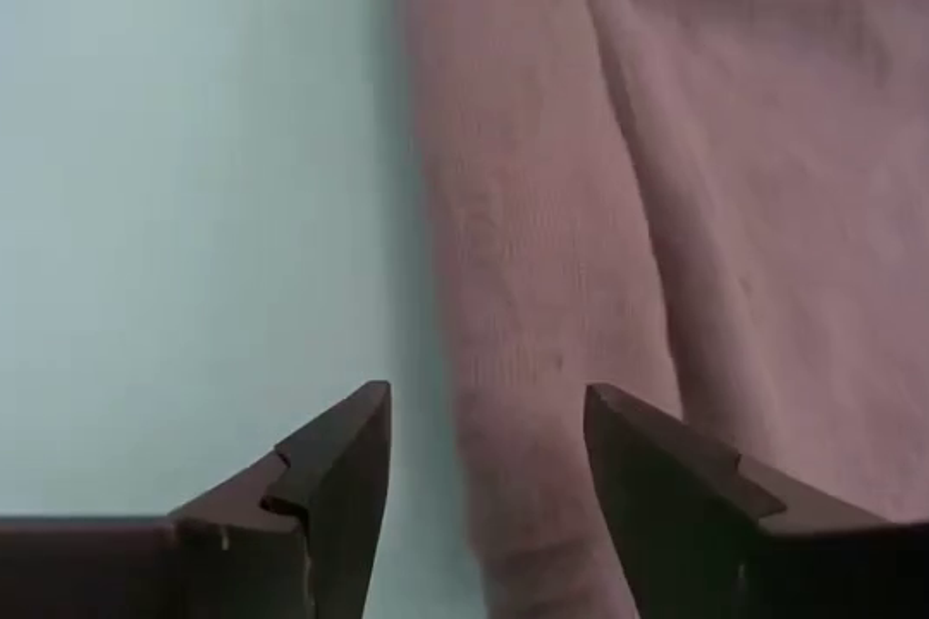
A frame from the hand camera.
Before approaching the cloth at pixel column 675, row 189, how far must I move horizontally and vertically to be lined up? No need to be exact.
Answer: 6 cm to the right / 3 cm up
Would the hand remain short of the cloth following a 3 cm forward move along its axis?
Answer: yes
